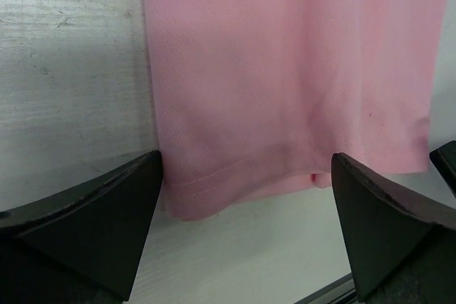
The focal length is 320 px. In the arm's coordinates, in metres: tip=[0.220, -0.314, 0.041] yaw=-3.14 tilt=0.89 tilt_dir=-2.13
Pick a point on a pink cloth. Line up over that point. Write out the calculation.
Pink cloth: at (294, 32)
Going straight down, the gripper lands at: (228, 149)
Gap right in the picture ~ 0.041 m
Gap up in the picture ~ 0.060 m
Picture right, in the arm's axes = (cos(yaw), sin(yaw)) = (cos(-3.14), sin(-3.14)) = (-1.000, -0.002)
Picture up, in the arm's axes = (-sin(yaw), cos(yaw)) = (0.002, -1.000)
Move = gap right * picture right + gap up * picture up = 0.041 * (-1.000, -0.002) + 0.060 * (0.002, -1.000) = (-0.041, -0.060) m
Target = tip + move = (0.220, -0.314) + (-0.041, -0.060) = (0.179, -0.374) m
Distance to move = sqrt((-0.041)**2 + (-0.060)**2) = 0.073 m
Already lined up (within 0.02 m)? 0.073 >= 0.02, so no
